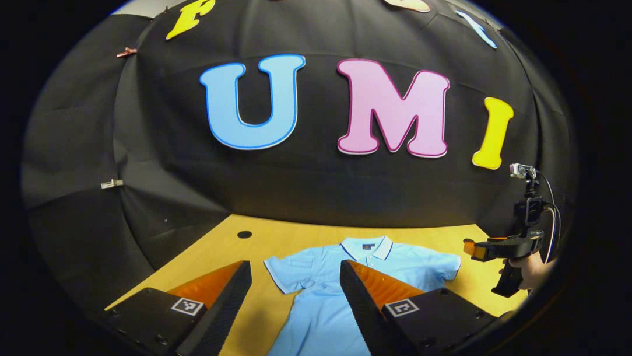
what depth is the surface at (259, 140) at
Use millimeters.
~511 millimeters

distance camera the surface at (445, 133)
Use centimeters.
~45.8 centimeters

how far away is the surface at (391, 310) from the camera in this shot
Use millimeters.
~62 millimeters

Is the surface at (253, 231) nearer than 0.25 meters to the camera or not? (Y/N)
N

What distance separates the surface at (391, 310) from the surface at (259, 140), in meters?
~0.526 meters

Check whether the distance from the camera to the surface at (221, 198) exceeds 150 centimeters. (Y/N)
N

